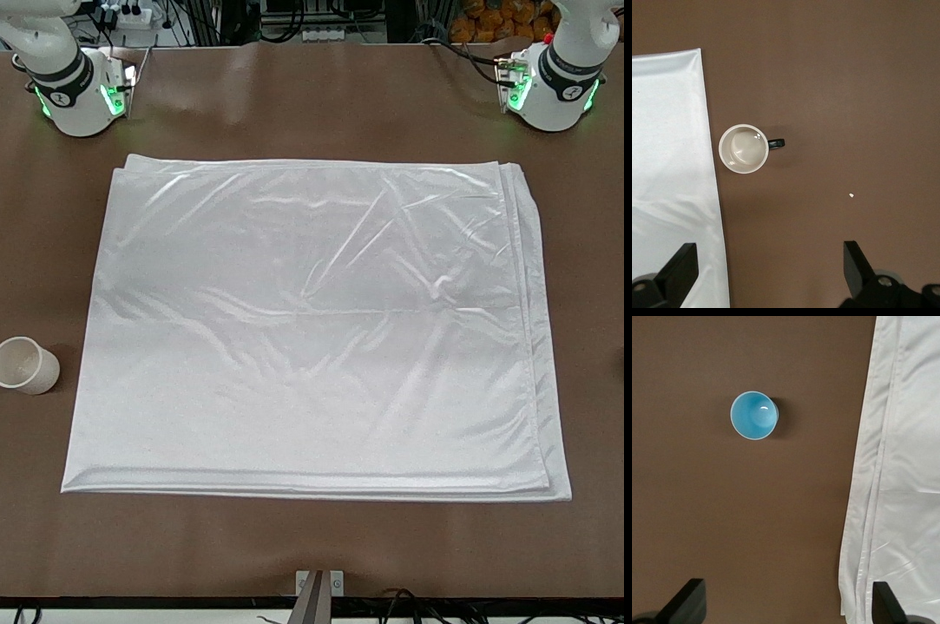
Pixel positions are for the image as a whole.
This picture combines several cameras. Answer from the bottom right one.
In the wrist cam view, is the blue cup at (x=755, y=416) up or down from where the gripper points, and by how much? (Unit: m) Looks like 0.162 metres up.
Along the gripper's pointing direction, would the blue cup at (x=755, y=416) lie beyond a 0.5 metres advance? no
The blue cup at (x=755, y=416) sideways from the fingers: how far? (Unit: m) Approximately 0.089 metres left.
